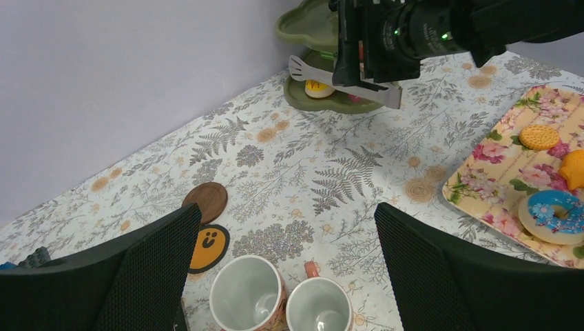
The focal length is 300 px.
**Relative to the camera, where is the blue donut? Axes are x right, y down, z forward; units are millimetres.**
(318, 36, 362)

